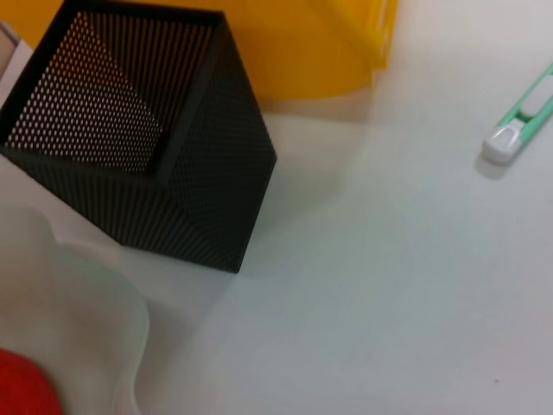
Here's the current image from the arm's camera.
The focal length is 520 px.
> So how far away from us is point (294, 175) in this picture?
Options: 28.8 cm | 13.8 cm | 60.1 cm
28.8 cm
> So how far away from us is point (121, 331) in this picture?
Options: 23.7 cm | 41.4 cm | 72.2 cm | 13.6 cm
23.7 cm
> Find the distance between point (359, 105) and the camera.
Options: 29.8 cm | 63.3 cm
29.8 cm
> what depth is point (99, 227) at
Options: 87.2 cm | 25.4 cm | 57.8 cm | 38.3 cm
25.4 cm
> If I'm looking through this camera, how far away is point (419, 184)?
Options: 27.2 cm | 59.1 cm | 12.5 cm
27.2 cm
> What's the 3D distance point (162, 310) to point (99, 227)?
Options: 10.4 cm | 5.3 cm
5.3 cm
